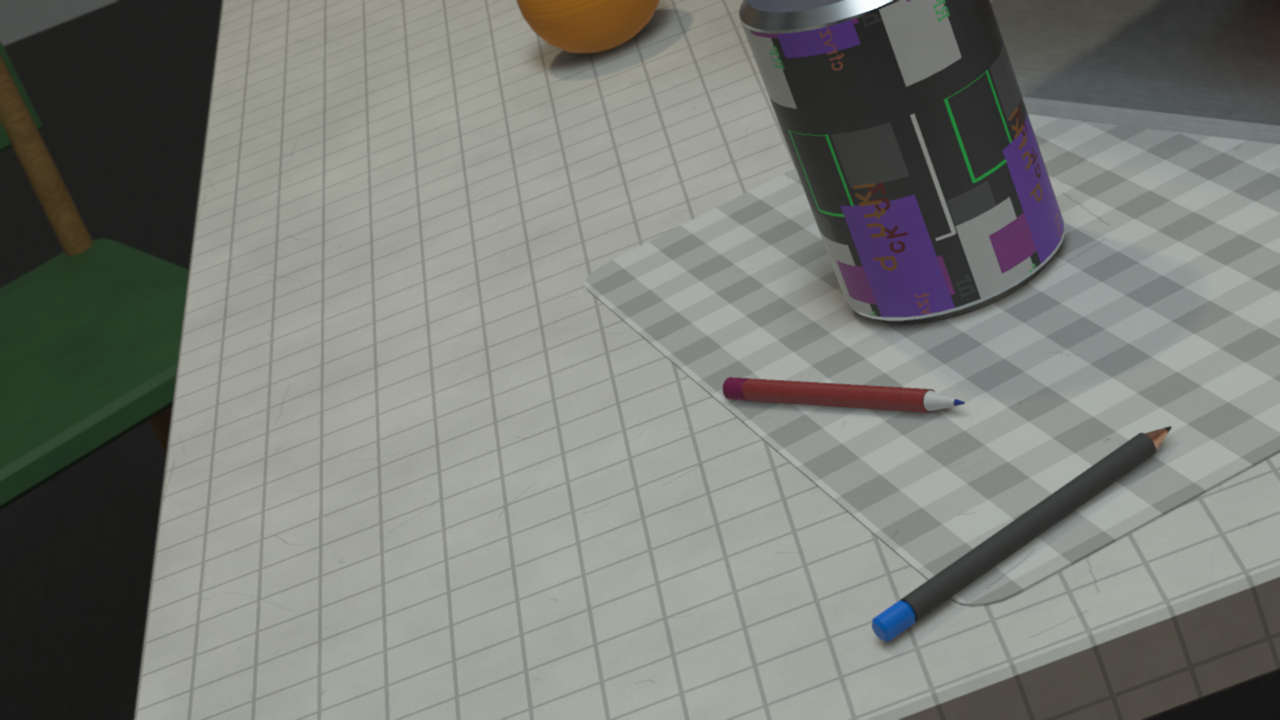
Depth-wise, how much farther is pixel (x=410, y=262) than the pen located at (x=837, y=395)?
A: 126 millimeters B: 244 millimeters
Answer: B
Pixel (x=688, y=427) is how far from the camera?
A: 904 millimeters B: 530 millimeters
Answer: A
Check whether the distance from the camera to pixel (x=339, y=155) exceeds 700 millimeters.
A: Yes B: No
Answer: A
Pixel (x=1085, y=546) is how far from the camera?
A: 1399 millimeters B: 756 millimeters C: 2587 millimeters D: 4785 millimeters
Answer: B
